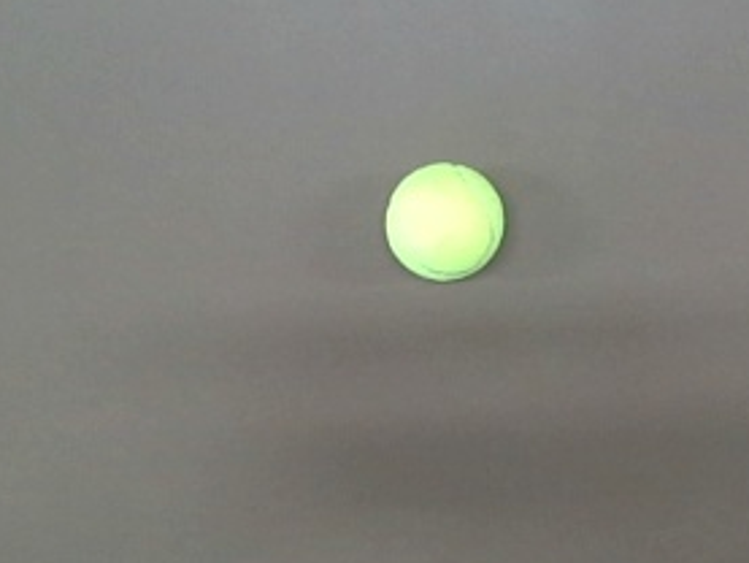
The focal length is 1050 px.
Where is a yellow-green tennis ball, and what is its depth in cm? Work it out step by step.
Position in the image: (447, 209)
Edge pixels: (446, 163), (446, 280)
Size in pixels = 280 - 163 = 117 px
Physical size: about 6.4 cm
Depth = focal length * physical size / size in pixels = 1050 * 6.4 / 117 = 57.4 cm
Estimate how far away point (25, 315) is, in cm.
63.2
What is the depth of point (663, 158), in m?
0.61
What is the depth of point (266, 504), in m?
0.65
